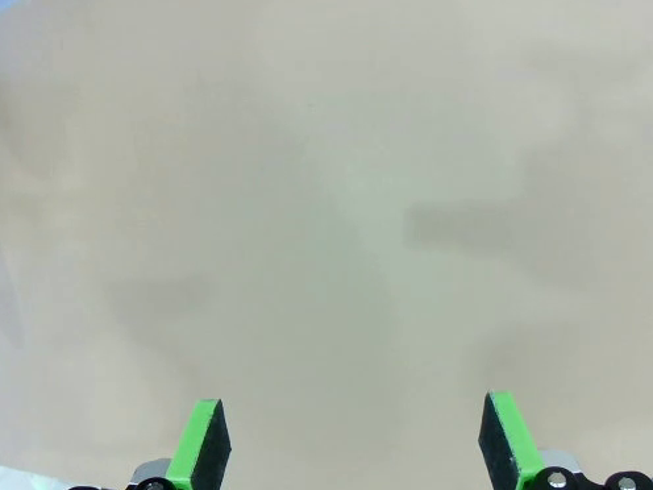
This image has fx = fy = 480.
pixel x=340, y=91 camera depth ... 13.6 inches
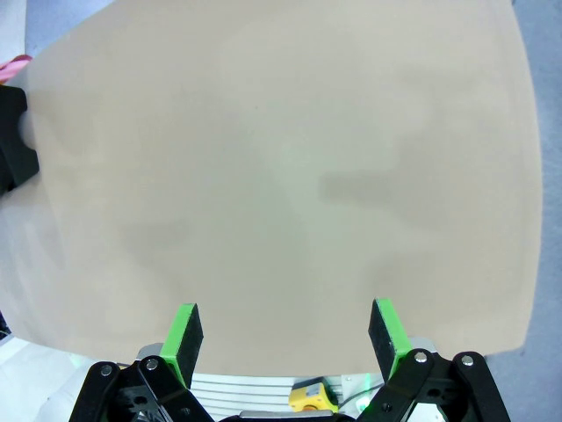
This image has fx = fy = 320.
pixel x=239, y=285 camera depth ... 16.2 inches
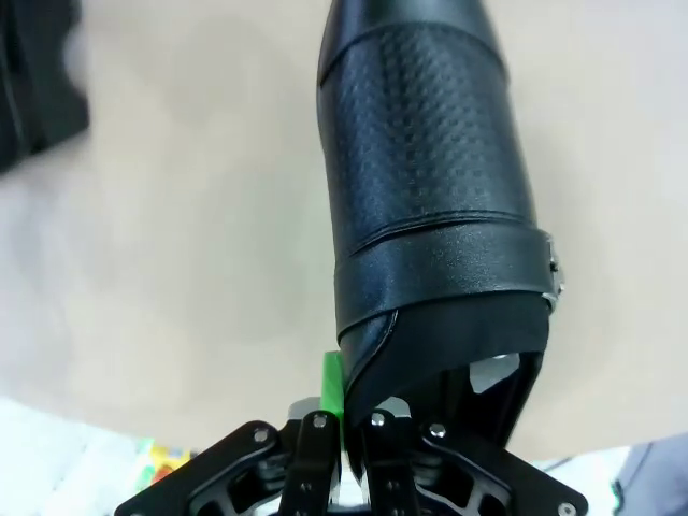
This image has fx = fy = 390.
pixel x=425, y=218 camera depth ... 3.9 inches
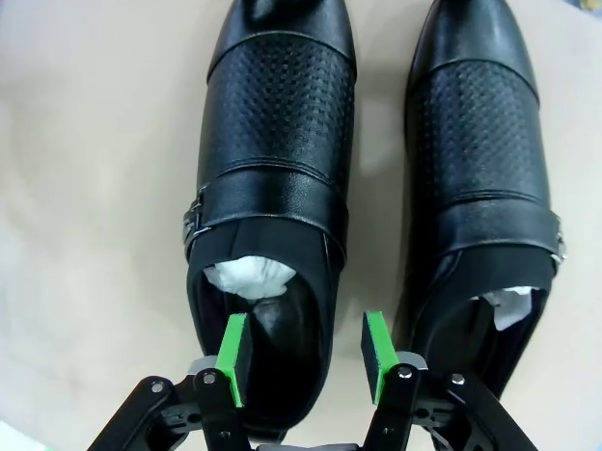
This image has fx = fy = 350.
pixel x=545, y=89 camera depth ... 7.4 inches
